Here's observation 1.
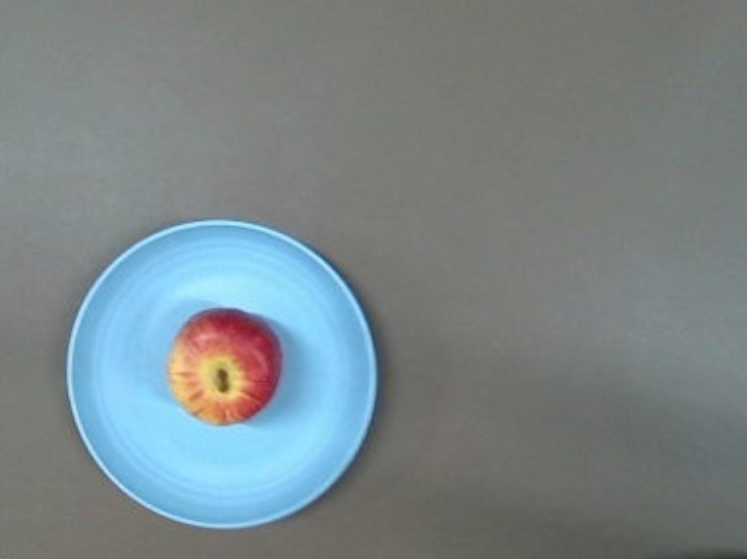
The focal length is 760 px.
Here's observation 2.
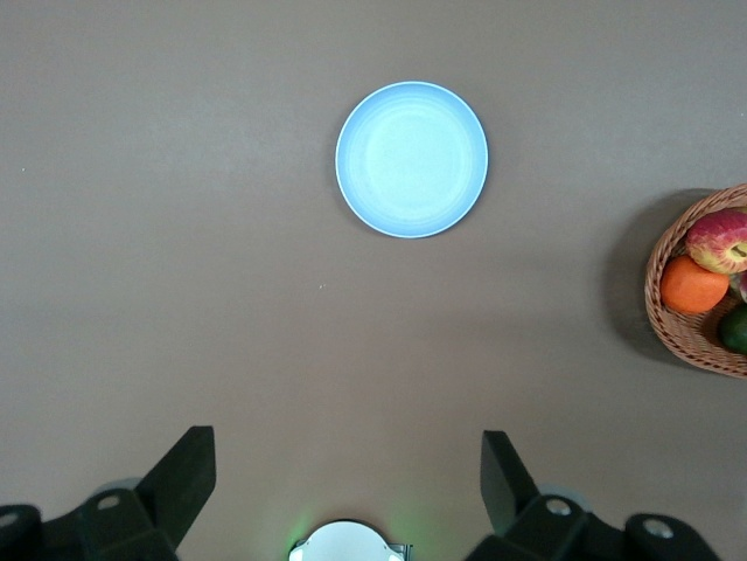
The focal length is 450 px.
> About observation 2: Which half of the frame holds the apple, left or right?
right
